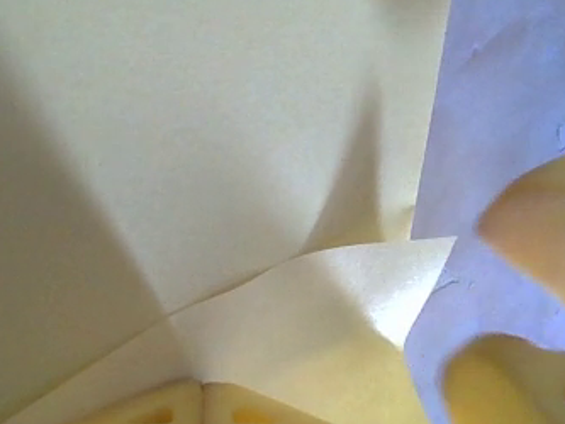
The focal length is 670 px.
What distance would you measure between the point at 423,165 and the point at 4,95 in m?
0.079

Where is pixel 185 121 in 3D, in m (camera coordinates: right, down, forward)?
(-0.011, -0.011, 0.077)

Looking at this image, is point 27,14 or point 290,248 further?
point 290,248

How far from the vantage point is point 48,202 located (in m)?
0.067

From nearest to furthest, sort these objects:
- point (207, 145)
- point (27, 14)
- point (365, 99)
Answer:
point (27, 14)
point (207, 145)
point (365, 99)

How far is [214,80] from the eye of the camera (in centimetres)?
7.8

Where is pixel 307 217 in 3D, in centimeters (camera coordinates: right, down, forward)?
(0.3, 0.1, 10.0)

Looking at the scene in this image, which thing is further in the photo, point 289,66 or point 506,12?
point 506,12

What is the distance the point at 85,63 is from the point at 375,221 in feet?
0.205

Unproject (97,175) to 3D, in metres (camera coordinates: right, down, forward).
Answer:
(-0.020, -0.004, 0.070)

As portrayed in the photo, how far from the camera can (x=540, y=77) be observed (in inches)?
5.65

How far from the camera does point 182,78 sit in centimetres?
7.4

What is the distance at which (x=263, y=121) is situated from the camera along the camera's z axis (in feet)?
0.283

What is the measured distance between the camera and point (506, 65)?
131 mm

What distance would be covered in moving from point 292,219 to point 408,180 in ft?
0.096

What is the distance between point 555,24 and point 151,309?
105mm

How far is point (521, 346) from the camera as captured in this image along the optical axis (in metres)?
0.083

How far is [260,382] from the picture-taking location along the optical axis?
0.102 meters

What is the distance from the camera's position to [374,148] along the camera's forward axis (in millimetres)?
107

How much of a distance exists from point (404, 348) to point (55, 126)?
0.309ft

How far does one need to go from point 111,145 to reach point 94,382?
0.096 feet

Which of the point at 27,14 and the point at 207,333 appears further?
the point at 207,333

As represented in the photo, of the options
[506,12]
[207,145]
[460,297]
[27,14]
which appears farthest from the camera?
[460,297]
